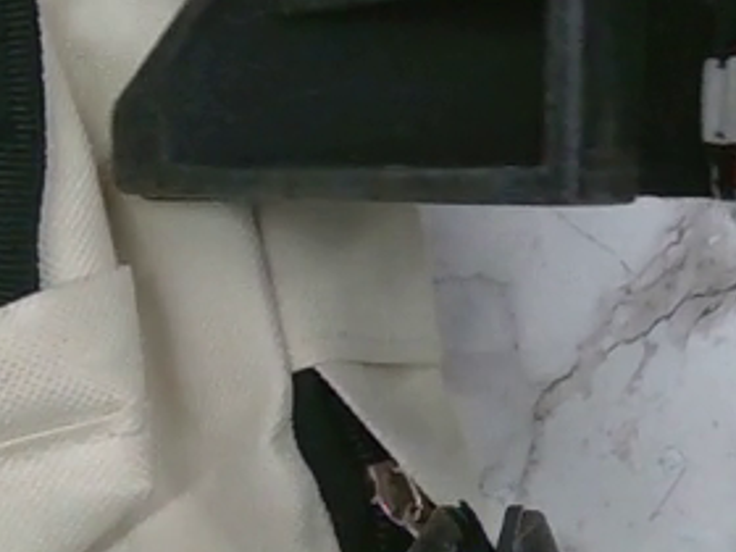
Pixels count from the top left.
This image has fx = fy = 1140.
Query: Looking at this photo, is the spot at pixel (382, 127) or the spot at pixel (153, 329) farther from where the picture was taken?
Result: the spot at pixel (153, 329)
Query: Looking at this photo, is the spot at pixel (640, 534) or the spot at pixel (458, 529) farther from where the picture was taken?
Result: the spot at pixel (640, 534)
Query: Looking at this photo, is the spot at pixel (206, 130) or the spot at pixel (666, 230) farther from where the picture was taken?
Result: the spot at pixel (666, 230)
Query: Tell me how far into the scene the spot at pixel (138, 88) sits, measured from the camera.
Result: 16.7 centimeters
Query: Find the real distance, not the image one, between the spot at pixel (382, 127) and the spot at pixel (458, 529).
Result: 5.0 centimeters
